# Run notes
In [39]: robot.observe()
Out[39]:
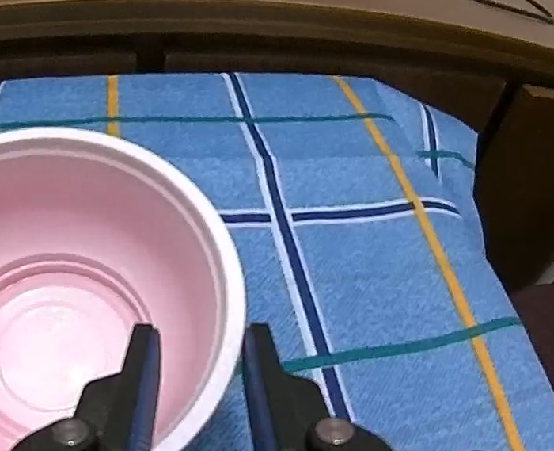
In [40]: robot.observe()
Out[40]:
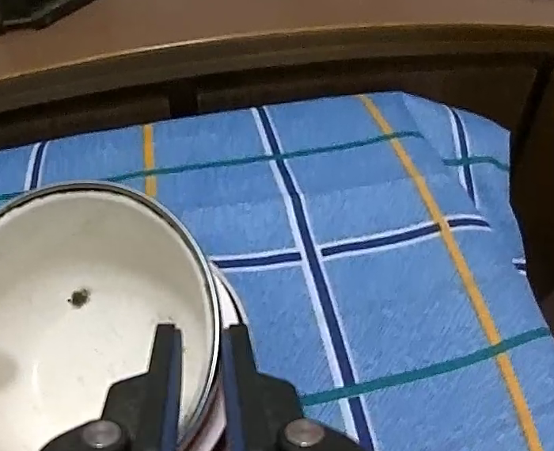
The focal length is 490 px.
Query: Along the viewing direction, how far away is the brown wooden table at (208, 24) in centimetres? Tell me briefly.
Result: Looks like 34.0 cm.
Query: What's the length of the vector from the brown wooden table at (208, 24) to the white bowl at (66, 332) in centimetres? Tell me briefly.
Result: Approximately 26.3 cm.
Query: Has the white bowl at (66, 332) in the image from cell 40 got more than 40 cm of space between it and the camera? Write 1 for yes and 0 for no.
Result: 0
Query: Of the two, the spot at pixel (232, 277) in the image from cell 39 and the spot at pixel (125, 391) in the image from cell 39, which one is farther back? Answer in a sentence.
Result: The spot at pixel (232, 277) in the image from cell 39 is further away.
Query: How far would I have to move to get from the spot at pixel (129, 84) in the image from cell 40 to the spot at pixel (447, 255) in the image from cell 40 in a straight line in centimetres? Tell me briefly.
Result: Best guess: 24.2 cm.
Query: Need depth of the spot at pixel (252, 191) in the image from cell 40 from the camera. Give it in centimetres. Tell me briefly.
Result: 28.1 cm, roughly.
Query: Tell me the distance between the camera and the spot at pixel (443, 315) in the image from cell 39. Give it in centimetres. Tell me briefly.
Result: Approximately 21.9 cm.
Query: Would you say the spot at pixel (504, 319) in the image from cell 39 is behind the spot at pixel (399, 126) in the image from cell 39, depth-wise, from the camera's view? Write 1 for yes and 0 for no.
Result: 0
